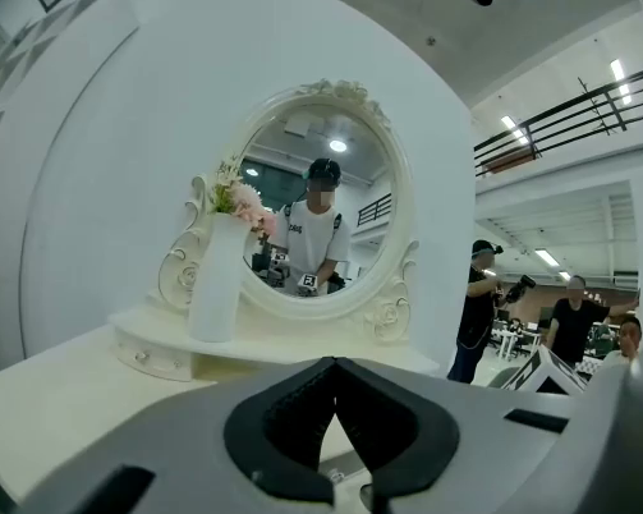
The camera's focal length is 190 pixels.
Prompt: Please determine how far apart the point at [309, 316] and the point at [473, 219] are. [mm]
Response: ~729 millimeters

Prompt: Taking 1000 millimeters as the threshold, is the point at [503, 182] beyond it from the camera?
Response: yes

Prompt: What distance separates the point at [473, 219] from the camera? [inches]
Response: 25.3 inches or so.

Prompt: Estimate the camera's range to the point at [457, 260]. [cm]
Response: About 59.8 centimeters from the camera.

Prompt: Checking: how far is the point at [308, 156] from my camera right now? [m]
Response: Looks like 0.503 meters.

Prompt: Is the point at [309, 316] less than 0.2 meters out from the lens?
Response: no

